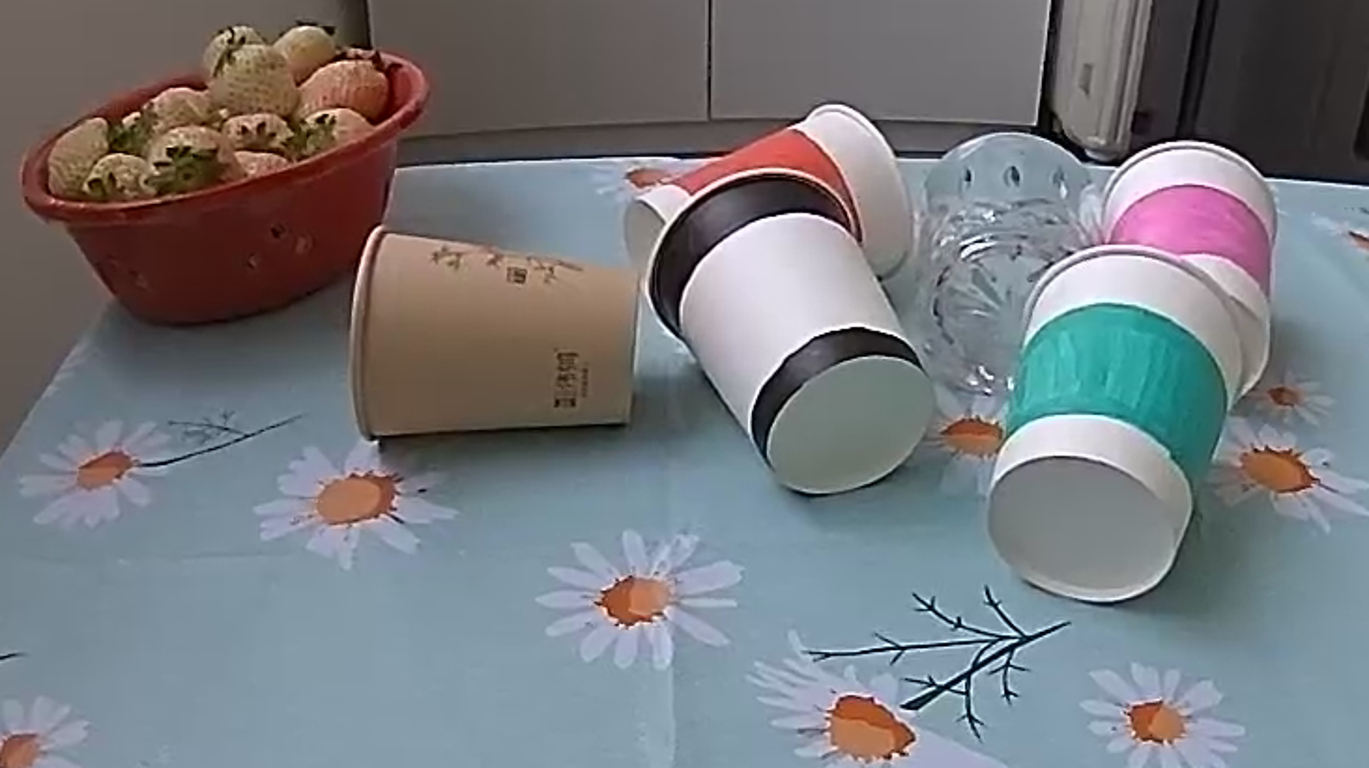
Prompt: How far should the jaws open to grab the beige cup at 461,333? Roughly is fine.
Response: 6 cm

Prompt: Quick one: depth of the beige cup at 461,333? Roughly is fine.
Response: 33 cm

